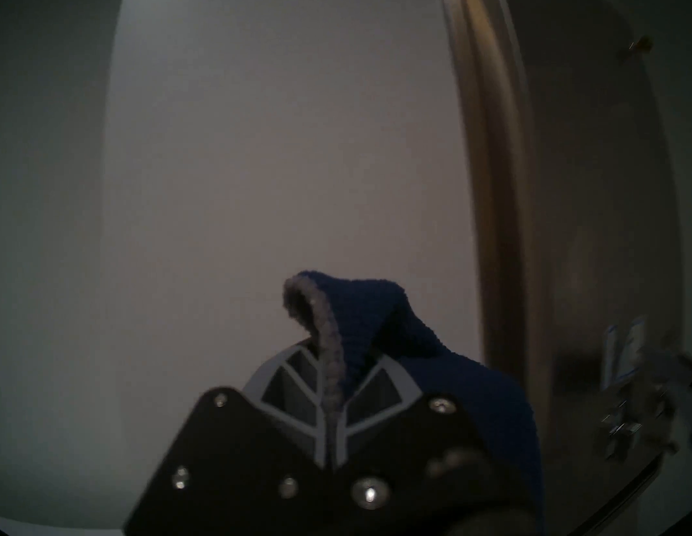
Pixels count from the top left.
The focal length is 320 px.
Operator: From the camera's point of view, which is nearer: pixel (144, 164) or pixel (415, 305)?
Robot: Pixel (144, 164)
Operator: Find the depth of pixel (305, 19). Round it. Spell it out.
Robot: Nine inches
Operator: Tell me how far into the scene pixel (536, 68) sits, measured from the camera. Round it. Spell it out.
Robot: Nine inches
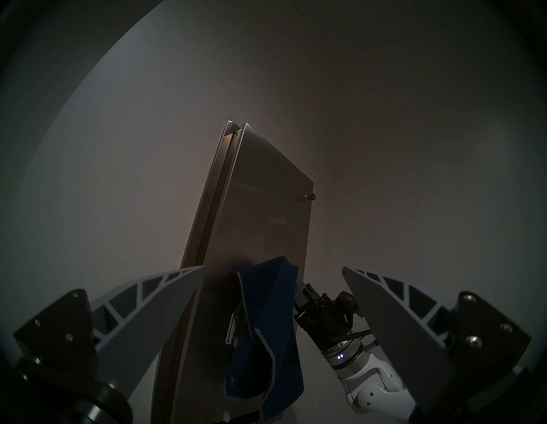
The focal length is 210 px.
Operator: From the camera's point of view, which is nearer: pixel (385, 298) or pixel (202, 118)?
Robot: Pixel (385, 298)
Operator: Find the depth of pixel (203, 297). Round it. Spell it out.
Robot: Thirteen inches
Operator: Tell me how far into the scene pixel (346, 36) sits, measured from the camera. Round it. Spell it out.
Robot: Forty inches
